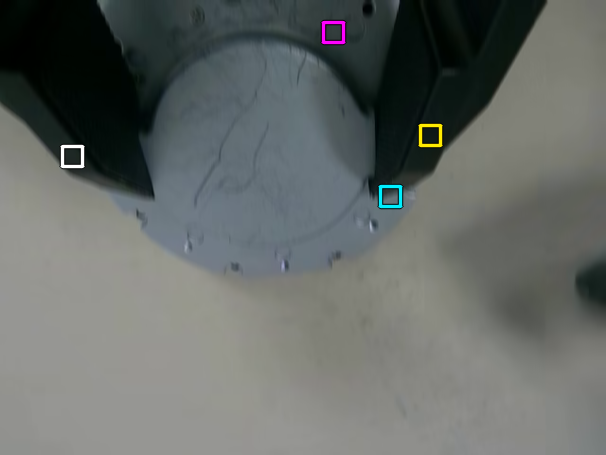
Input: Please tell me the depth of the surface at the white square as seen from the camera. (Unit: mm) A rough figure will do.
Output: roughly 69 millimeters
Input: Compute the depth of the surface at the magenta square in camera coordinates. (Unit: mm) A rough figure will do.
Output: roughly 77 millimeters
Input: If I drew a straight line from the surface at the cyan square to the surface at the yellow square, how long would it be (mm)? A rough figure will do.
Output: roughly 35 millimeters
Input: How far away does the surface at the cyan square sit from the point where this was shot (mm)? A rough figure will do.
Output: roughly 100 millimeters
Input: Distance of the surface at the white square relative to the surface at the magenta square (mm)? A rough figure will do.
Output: roughly 57 millimeters
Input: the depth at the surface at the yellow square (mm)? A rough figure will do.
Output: roughly 66 millimeters
